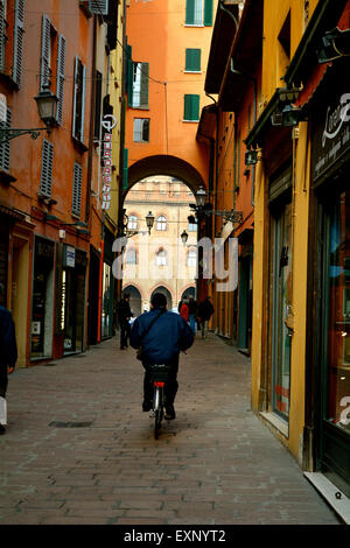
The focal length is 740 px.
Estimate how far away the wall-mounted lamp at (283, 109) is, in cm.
718.0
